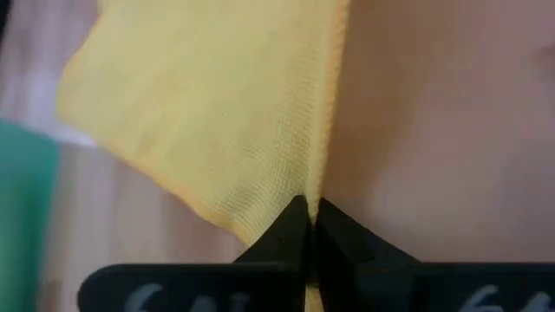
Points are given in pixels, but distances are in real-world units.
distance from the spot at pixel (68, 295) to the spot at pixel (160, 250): 8.1cm
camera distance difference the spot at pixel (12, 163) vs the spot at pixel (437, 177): 10.8cm
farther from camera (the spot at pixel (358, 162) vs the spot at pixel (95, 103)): The spot at pixel (95, 103)
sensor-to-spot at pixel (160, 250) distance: 13.8cm
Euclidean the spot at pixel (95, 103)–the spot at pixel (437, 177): 21.7cm
